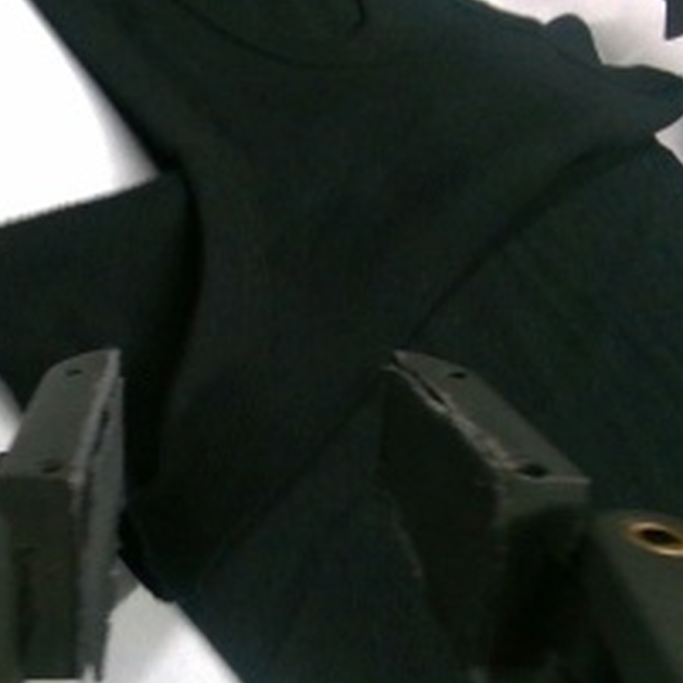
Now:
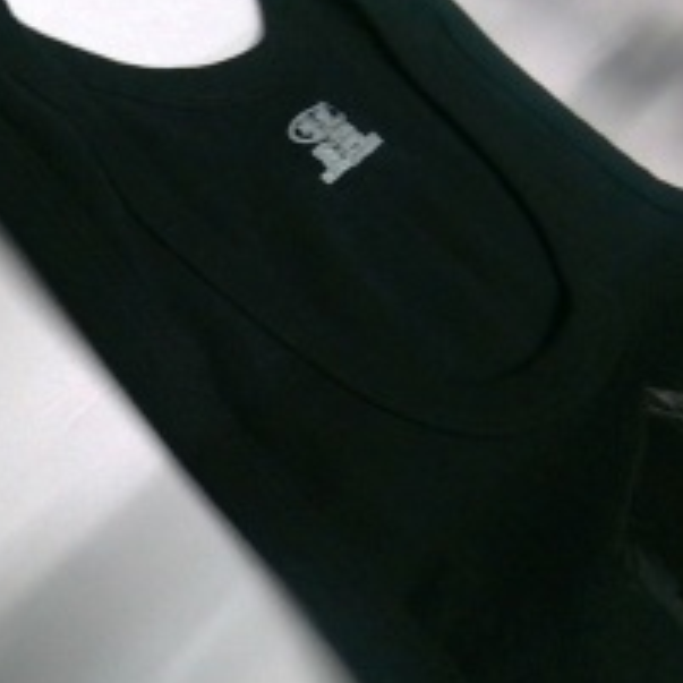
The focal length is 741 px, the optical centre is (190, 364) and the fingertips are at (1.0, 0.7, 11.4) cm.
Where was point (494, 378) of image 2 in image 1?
[292, 35]
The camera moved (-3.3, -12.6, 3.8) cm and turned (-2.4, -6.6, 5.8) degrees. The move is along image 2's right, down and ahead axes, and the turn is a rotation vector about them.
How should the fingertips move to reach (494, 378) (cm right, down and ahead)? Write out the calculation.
Same point in image 1: (292, 35)
Lens distortion: small
With the camera's turn undone = (292, 35) rotated by (2.4, 6.6, -5.8) degrees = (346, -24)
Shift in y = -24 - 378 = -402 px
Pixels from centre = -24 - 364 = -388 px
Depth = (focal length × move down - pixels from centre × move ahead) / shift = (741 × (-12.6) - (-388) × 3.8) / (-402) = (-9336.6 - (-1474.4)) / (-402) = -7862.2 / (-402) = 19.6 cm
Right of the camera = (x - centre x) × depth / focal length = (494 - 190) × 19.6 / 741 = 8.0 cm
Down from the camera = (y - centre y) × depth / focal length = (378 - 364) × 19.6 / 741 = 0.4 cm
Offset = (right, down, depth) - fingertips = (8.0, 0.4, 19.6) - (1.0, 0.7, 11.4) = (7.0, -0.3, 8.2) cm
Between the fingers? no
